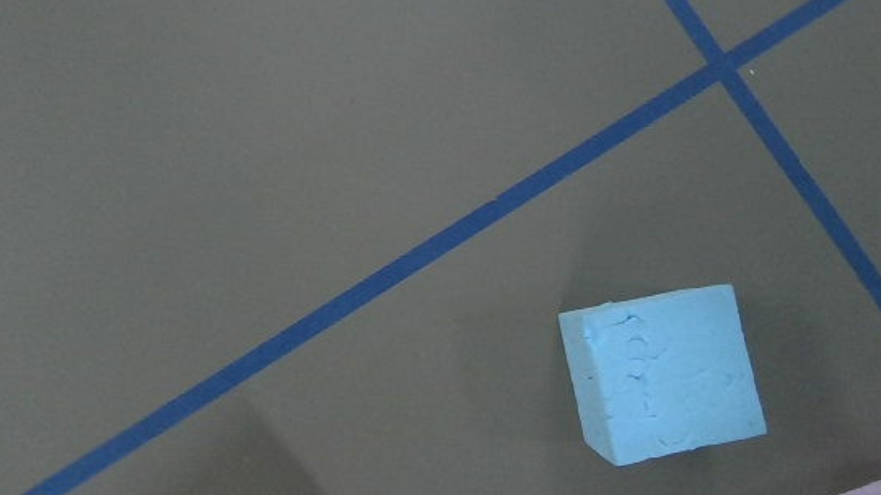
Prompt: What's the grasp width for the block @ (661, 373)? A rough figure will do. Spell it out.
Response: seventy-two millimetres

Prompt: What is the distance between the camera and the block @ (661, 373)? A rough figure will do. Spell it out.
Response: two hundred eighty-eight millimetres

